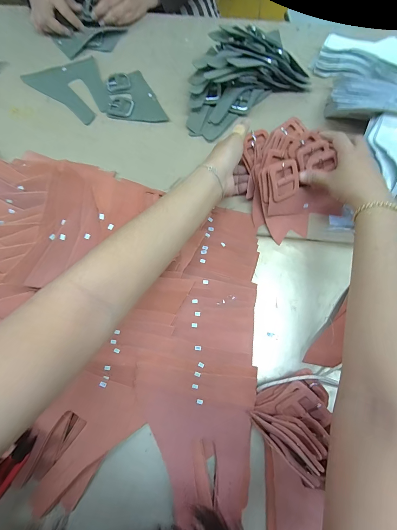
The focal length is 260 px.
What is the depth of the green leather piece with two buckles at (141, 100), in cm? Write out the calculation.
Edges: (107, 114), (166, 114)
Physical size ≈ 11.8 cm
Size in pixels = 166 − 107 = 59 px
Distance = focal length × physical size / size in pixels = 260 × 11.8 / 59 = 52.0 cm
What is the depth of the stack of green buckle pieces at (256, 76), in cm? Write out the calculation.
Edges: (186, 126), (299, 65)
Physical size ≈ 23.7 cm
Size in pixels = √((299 − 186)² + (126 − 65)²) = 128 px
Distance = focal length × physical size / size in pixels = 260 × 23.7 / 128 = 48.1 cm
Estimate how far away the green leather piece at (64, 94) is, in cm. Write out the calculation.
Edges: (23, 82), (96, 61)
Physical size ≈ 15.6 cm
Size in pixels = √((96 − 23)² + (82 − 61)²) = 76 px
Distance = focal length × physical size / size in pixels = 260 × 15.6 / 76 = 53.4 cm
